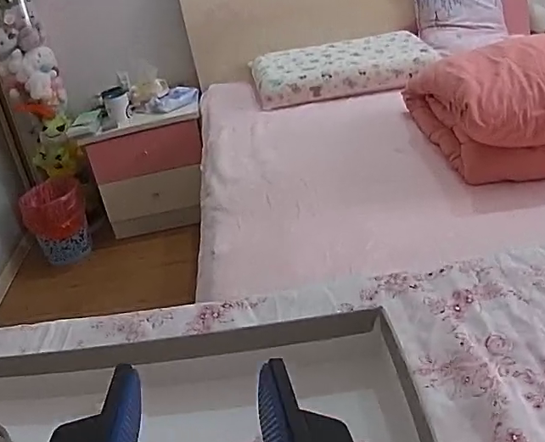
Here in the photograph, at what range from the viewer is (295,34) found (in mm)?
1994

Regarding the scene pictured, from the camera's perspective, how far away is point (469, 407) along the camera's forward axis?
0.237m

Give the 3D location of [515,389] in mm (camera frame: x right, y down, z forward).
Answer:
(128, 84, 240)

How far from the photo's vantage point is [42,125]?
1935 mm

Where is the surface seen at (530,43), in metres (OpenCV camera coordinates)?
(0.633, -0.425, 1.104)

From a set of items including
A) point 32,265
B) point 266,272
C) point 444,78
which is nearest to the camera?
point 266,272

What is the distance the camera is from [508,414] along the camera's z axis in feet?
0.738

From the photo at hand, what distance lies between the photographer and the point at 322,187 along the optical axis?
1167mm

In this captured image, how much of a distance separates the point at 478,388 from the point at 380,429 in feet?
0.188

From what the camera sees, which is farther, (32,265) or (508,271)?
(32,265)

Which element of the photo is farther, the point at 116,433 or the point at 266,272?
the point at 266,272

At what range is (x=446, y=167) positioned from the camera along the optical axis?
3.818 ft

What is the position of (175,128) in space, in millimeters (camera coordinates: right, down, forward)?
(-342, -332, 1832)

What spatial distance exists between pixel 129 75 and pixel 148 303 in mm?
1011

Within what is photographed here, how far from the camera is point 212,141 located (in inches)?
61.06

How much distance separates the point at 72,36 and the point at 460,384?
7.031 ft

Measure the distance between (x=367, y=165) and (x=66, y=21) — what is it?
1.468 metres

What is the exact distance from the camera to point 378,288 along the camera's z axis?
338 millimetres

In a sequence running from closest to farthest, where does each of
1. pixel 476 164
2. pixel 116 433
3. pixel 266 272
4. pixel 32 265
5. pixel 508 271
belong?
1. pixel 116 433
2. pixel 508 271
3. pixel 266 272
4. pixel 476 164
5. pixel 32 265

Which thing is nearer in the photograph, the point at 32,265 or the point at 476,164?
the point at 476,164

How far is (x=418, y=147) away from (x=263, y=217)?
1.519 feet

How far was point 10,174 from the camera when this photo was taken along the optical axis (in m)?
2.052
